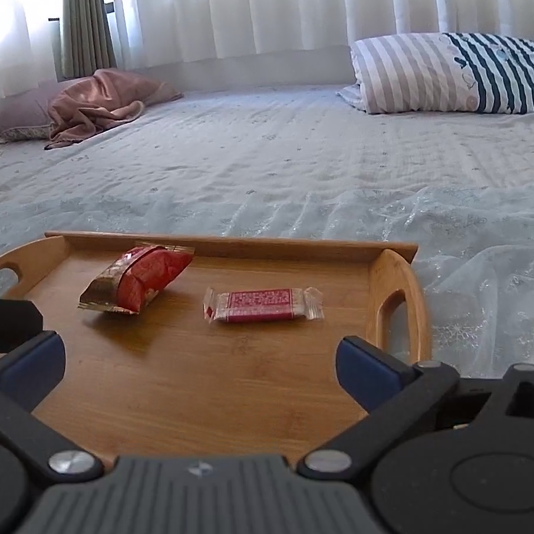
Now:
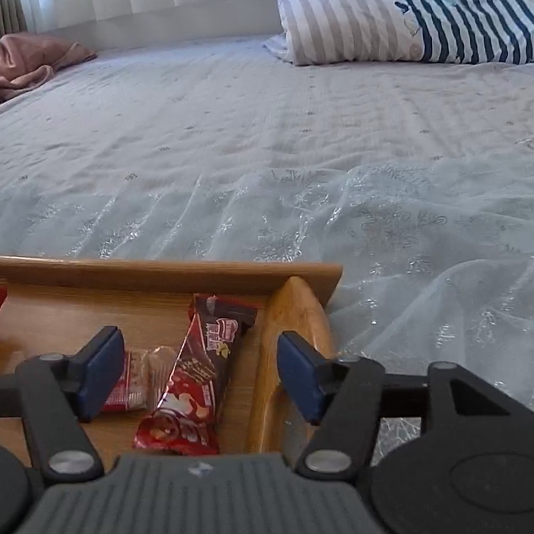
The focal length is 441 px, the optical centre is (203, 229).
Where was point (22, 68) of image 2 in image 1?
[117, 101]
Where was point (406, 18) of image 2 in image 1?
[464, 72]
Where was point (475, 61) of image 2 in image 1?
[524, 111]
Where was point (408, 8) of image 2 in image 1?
[465, 63]
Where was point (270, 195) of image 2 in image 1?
[362, 206]
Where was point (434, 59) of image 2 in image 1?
[488, 110]
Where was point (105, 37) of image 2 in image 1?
[189, 78]
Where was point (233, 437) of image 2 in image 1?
[357, 334]
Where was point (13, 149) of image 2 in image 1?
[132, 168]
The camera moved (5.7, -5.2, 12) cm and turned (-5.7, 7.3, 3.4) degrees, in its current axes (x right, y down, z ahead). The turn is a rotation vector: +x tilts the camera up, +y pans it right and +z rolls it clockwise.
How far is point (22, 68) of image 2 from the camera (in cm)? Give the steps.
Same point in image 1: (117, 101)
Lens distortion: too large to triangulate
Estimated depth ≈ 117.6 cm
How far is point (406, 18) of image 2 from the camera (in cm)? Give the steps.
Same point in image 1: (464, 72)
Lens distortion: too large to triangulate
Estimated depth ≈ 87.5 cm
